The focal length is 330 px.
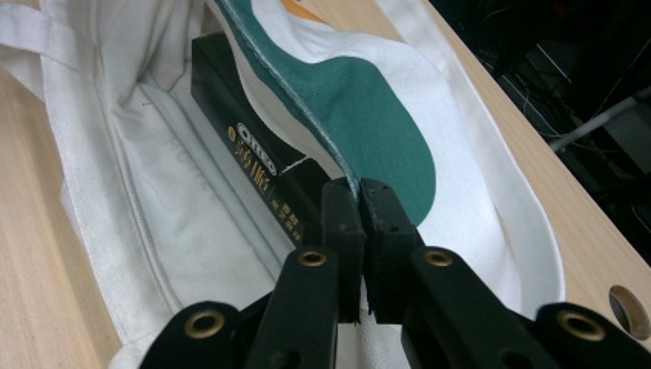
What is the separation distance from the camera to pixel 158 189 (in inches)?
7.59

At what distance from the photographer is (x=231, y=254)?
19.2 centimetres

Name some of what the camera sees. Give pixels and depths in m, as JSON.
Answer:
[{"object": "black box", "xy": [255, 172], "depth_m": 0.219}]

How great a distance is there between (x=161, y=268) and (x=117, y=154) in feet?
0.229

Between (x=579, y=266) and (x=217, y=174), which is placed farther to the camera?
(x=579, y=266)

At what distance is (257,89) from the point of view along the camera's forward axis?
0.155m

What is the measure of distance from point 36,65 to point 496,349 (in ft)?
0.851

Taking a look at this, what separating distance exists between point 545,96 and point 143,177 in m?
2.116

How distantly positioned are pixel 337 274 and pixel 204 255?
0.142 metres

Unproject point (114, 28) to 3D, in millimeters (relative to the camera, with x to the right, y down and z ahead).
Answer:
(-134, -99, 210)

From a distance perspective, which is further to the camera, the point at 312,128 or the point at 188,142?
the point at 188,142

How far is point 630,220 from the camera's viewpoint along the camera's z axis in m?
0.835

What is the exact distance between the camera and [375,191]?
10.1 cm

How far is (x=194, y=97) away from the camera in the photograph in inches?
9.64

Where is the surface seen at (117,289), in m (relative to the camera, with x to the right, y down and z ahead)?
(-0.094, 0.048, 0.151)

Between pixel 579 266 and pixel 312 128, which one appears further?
pixel 579 266

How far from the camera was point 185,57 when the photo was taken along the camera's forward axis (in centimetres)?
25.1

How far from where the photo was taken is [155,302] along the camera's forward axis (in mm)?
158
